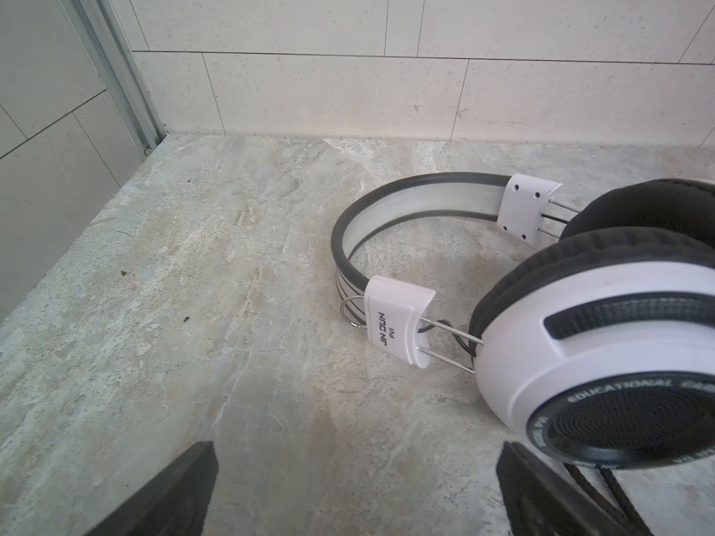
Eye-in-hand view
Operator: I want to know how far the surface at (138, 300) is from the surface at (703, 236).
[1] 0.317 m [2] 0.678 m
Robot: 1
Operator: Check which of the surface at (459, 190) and the surface at (67, 106) is farther from the camera.
[1] the surface at (67, 106) [2] the surface at (459, 190)
Robot: 1
Operator: At what distance from the camera does the surface at (44, 378) appear?
[1] 0.175 m [2] 0.264 m [3] 0.397 m [4] 0.598 m
Robot: 1
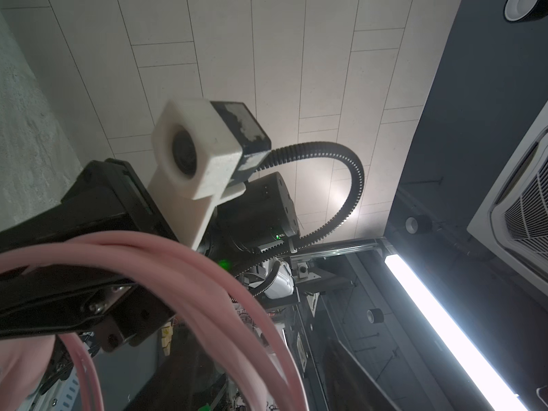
Operator: I want to know how far the surface at (14, 241) is from the surface at (283, 67).
[1] 0.609 m [2] 2.474 m [3] 1.227 m [4] 0.302 m
Robot: 1
Operator: Check which of the surface at (14, 241) and the surface at (283, 67) is farther from the camera.
[1] the surface at (283, 67) [2] the surface at (14, 241)
Robot: 1
Operator: At what distance from the camera does the surface at (507, 322) appear?
[1] 3.119 m [2] 1.114 m [3] 1.864 m
Robot: 3
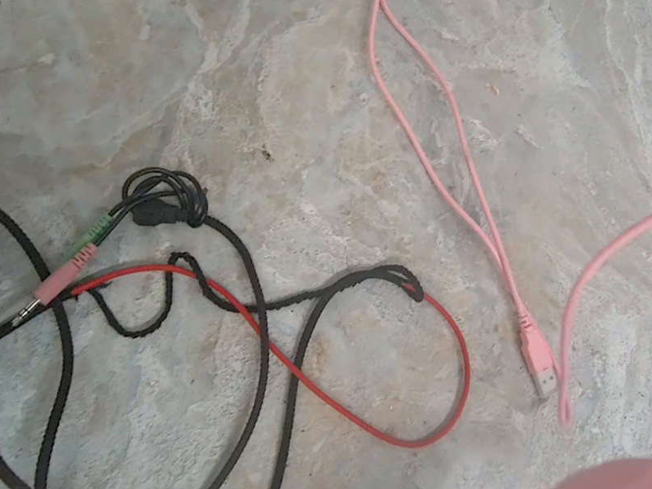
Operator: I want to know how far the surface at (130, 441) is from the surface at (126, 434).
Robot: 0.004 m.
Operator: Check which of the surface at (126, 434) and the surface at (288, 123) is farther from the camera.
[1] the surface at (126, 434) [2] the surface at (288, 123)
Robot: 2
Operator: At what distance from the camera does the surface at (409, 332) appear?
[1] 0.890 m [2] 0.340 m [3] 0.550 m
Robot: 2
